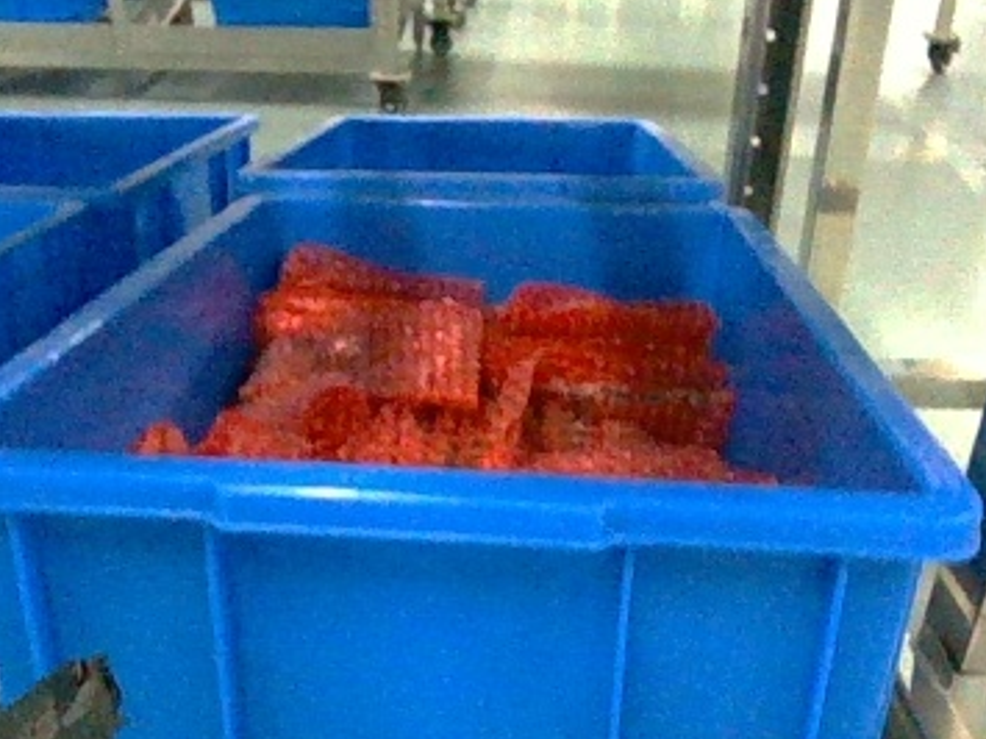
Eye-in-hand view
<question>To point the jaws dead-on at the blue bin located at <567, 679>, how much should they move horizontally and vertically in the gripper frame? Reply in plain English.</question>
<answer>The gripper should go 2.5 cm to the right and 18.5 cm down.</answer>
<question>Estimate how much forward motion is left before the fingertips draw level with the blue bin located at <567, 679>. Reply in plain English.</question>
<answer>The blue bin located at <567, 679>: 20.7 cm.</answer>
